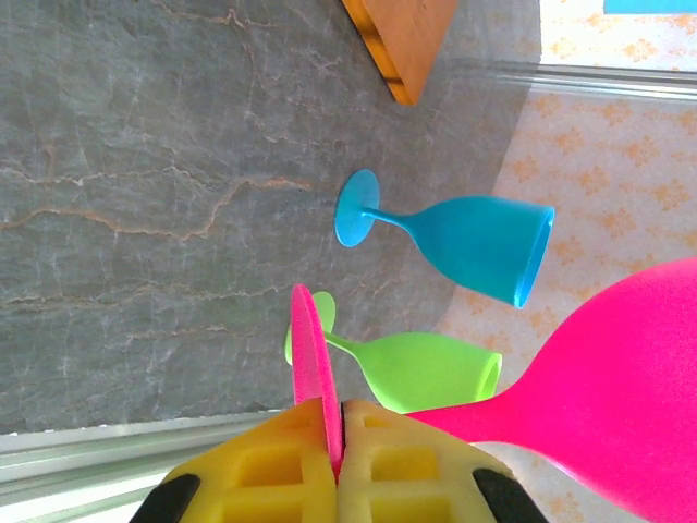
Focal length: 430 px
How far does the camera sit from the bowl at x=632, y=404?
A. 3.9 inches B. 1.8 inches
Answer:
A
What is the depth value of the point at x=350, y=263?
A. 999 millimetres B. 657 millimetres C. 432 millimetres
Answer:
C
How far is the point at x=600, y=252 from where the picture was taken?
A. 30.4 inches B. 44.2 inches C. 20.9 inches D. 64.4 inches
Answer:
A
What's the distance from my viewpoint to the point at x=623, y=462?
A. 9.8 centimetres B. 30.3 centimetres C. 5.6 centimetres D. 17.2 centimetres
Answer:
A
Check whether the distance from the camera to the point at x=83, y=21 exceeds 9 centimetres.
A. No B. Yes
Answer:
B
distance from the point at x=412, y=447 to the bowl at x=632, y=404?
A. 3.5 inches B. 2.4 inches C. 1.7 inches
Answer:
B
